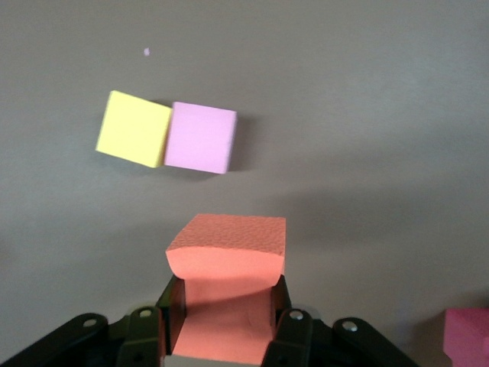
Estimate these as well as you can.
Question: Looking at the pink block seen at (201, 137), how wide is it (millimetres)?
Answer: 63mm

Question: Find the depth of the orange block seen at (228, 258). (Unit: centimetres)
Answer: 13.8cm

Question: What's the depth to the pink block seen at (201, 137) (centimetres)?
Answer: 28.8cm

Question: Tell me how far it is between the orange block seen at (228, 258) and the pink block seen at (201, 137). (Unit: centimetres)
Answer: 17.4cm

